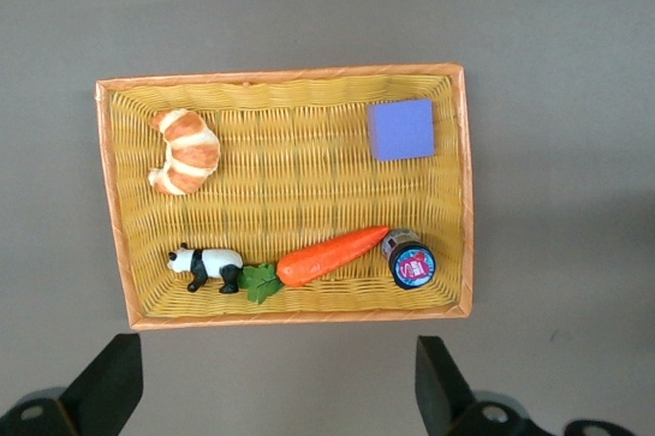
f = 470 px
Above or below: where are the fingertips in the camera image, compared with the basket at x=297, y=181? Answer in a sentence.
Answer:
The fingertips appear below the basket at x=297, y=181 in the camera image.
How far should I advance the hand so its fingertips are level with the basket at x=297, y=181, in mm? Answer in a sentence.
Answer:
The along-axis distance from the fingertips to the basket at x=297, y=181 works out to 407 mm.
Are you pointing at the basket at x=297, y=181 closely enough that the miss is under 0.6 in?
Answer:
No
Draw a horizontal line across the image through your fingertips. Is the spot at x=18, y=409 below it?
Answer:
Yes.
